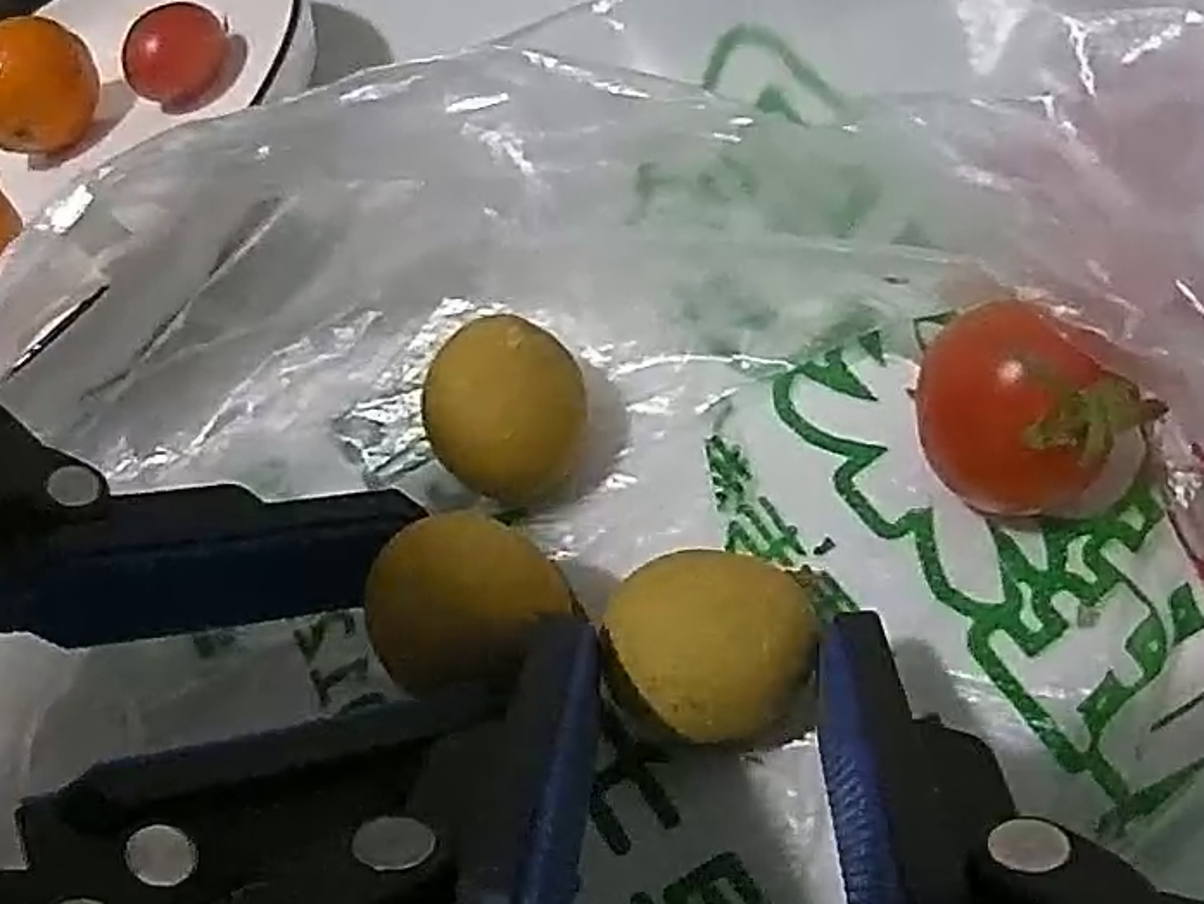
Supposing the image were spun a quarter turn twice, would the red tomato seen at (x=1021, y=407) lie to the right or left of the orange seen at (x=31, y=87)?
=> left
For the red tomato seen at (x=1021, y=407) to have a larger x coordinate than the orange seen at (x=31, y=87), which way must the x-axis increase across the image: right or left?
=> right
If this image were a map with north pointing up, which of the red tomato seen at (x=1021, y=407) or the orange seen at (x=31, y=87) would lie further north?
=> the orange
